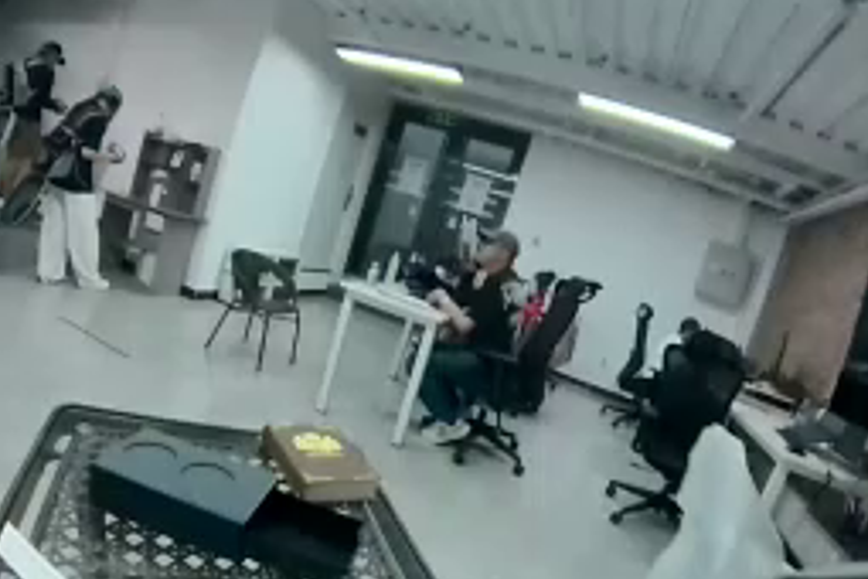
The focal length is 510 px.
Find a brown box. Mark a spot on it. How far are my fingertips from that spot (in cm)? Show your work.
Where the fingertips would meet: at (498, 577), depth ≈ 11.0 cm
Brown box: at (314, 461), depth ≈ 89.3 cm
Ahead = object depth − fingertip depth = 89.3 − 11.0 = 78.3 cm
Right of the fingertips ≈ -27.4 cm
Down from the fingertips ≈ 16.3 cm
Total distance = √(ahead² + right² + down²) = √(78.3² + (-27.4)² + 16.3²) = 84.5 cm
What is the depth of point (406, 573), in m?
0.75
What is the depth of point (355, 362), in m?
3.94
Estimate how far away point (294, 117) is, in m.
4.58
